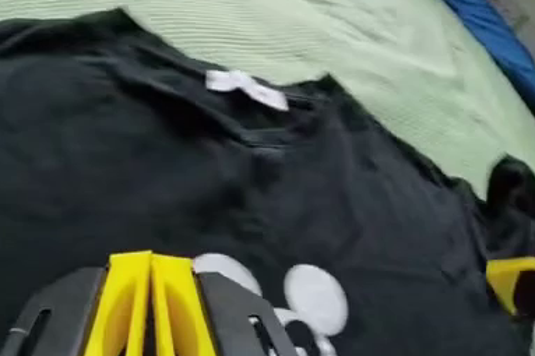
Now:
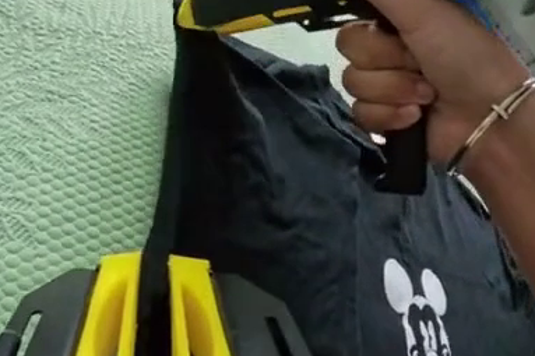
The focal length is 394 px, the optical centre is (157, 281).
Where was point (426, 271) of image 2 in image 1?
[299, 262]
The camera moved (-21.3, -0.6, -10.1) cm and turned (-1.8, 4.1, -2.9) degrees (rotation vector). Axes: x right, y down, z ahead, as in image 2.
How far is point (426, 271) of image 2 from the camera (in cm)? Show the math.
Same point in image 1: (299, 262)
Lens distortion: too large to triangulate
Depth ≈ 37.1 cm
